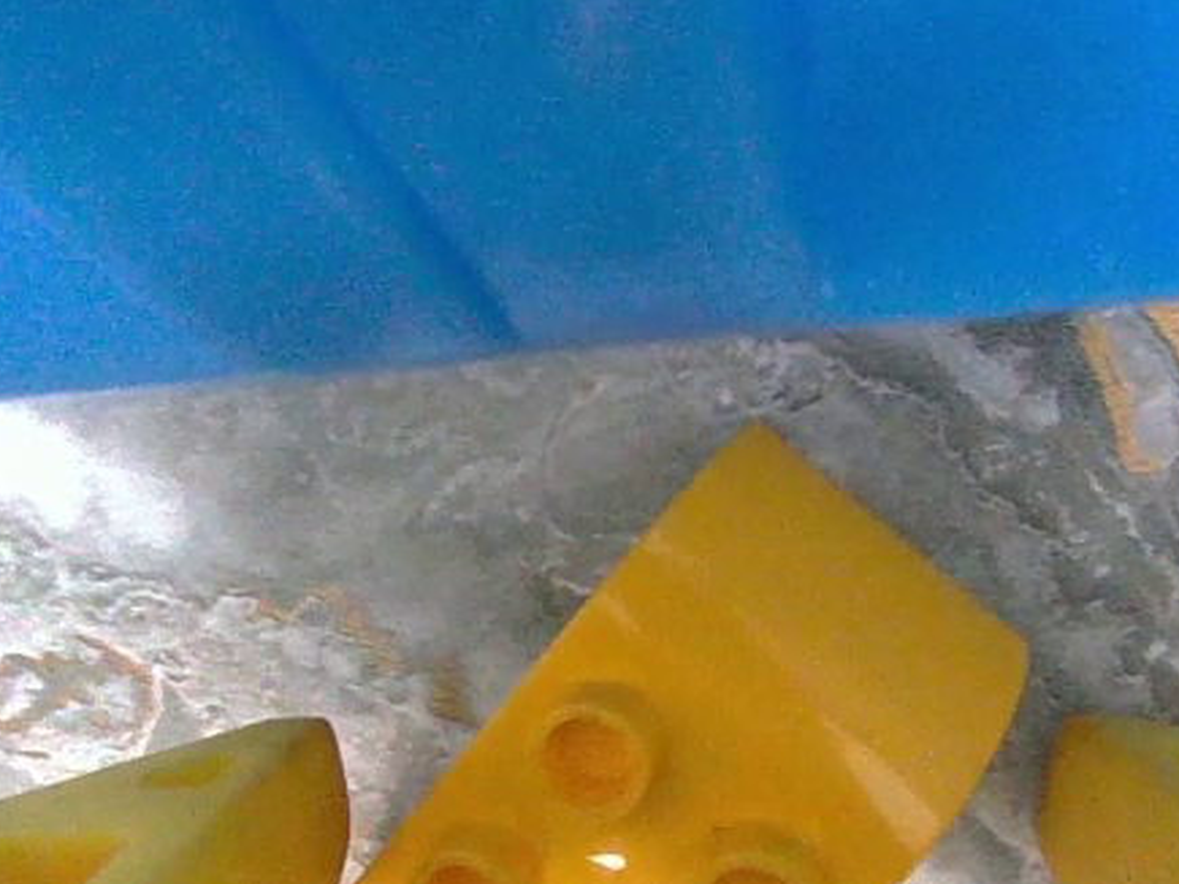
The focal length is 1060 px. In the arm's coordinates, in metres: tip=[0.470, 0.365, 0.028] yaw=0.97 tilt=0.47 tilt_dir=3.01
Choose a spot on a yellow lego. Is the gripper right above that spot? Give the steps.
Yellow lego: pixel (768, 711)
Spot straight below the gripper: (709, 762)
Error right in the picture ≈ 0.008 m
Error up in the picture ≈ 0.010 m
Picture right, in the arm's axes = (cos(yaw), sin(yaw)) = (cos(0.97), sin(0.97)) = (0.565, 0.825)
Picture up, in the arm's axes = (-sin(yaw), cos(yaw)) = (-0.825, 0.565)
Move = error right * picture right + error up * picture up = 0.008 * (0.565, 0.825) + 0.010 * (-0.825, 0.565) = (-0.004, 0.012) m
Goal = tip + move = (0.470, 0.365) + (-0.004, 0.012) = (0.466, 0.377) m
Length of the move = sqrt((-0.004)^2 + 0.012^2) = 0.013 m
Lined up (within 0.02 m)? 0.013 < 0.02, so yes
